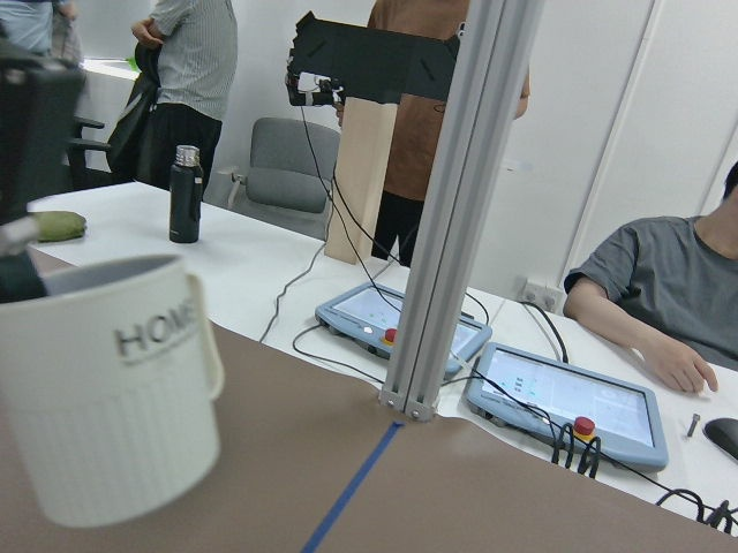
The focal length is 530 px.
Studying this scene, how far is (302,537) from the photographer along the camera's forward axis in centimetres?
46.3

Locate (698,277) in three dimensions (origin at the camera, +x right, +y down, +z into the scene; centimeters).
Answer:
(78.2, 0.6, 127.1)

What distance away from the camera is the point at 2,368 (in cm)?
20.1

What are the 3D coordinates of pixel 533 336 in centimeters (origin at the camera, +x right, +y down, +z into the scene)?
(34.2, 13.1, 112.1)

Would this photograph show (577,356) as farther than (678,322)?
No

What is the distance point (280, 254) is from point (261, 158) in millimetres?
1385

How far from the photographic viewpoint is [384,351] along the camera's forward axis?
92.4 cm

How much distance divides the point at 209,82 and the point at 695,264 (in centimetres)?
195.1

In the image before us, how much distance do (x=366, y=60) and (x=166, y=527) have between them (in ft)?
3.32

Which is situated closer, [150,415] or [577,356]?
[150,415]

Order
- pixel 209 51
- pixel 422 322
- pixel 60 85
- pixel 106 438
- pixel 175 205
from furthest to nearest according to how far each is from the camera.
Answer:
pixel 209 51
pixel 175 205
pixel 422 322
pixel 106 438
pixel 60 85

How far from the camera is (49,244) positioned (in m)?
1.15

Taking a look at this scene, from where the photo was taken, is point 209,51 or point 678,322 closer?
point 678,322

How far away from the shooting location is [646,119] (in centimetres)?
211.6

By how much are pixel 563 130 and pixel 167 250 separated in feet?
5.67

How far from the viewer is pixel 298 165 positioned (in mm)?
2554

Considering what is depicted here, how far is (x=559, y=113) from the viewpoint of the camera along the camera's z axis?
2.23m

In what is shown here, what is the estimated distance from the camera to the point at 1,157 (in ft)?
0.57

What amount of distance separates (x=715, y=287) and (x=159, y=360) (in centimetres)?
137.8

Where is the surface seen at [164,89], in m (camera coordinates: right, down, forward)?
(-0.883, -0.796, 2.283)

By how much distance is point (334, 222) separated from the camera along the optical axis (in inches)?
52.26

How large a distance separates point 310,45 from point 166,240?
57.1cm

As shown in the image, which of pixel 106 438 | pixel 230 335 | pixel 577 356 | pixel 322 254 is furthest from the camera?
pixel 322 254
